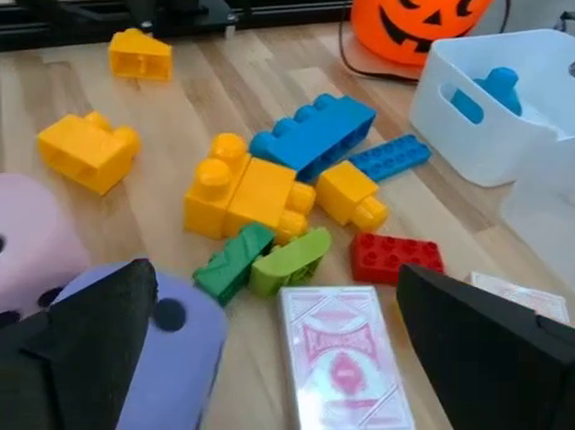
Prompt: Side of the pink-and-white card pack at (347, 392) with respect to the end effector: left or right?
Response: right

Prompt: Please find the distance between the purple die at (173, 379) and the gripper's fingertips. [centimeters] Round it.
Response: approx. 9 cm

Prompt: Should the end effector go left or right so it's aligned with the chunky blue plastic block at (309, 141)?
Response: right

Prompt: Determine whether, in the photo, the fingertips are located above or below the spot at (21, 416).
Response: above

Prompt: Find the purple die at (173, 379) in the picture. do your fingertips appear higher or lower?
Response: higher

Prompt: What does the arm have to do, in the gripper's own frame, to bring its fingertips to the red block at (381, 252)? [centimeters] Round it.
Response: 9 cm right / 8 cm down / 17 cm forward

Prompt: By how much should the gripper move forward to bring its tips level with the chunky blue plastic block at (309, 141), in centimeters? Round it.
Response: approx. 26 cm

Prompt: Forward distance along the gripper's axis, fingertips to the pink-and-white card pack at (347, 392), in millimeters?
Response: approx. 84 mm

